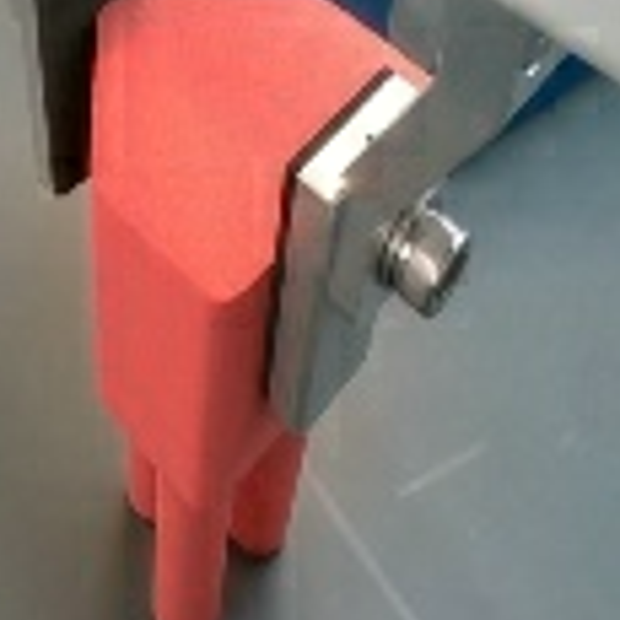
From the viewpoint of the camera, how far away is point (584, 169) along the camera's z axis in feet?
1.006

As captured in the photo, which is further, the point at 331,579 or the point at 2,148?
the point at 2,148

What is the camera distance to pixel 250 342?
127 millimetres

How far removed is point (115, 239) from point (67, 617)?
0.097 meters

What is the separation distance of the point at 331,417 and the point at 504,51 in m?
0.138

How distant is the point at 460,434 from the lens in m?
0.241

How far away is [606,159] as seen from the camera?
31.1 centimetres

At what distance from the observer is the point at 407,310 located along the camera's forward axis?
261mm

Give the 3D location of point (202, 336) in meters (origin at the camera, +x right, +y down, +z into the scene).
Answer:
(-0.016, 0.003, 0.121)

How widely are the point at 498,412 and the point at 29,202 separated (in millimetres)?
147

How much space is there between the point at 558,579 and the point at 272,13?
137 mm

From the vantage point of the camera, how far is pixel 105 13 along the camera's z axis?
139 millimetres

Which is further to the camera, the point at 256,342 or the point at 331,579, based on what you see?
the point at 331,579

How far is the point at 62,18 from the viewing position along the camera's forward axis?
135 mm

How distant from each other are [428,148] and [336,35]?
0.034 m

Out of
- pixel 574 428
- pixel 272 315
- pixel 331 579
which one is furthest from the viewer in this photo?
pixel 574 428

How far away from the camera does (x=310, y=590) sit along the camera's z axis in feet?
0.684

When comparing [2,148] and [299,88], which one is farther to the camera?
[2,148]

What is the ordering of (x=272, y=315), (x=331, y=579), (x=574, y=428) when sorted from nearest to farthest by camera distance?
(x=272, y=315)
(x=331, y=579)
(x=574, y=428)

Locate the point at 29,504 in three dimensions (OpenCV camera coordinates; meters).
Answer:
(-0.071, 0.037, 0.205)

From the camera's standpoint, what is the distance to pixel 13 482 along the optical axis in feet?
0.680

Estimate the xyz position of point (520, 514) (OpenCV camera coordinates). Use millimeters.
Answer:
(54, 41, 231)
